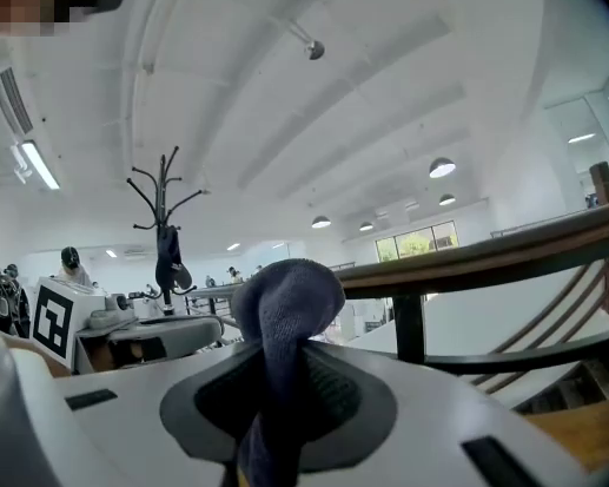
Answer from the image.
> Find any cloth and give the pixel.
(284,307)
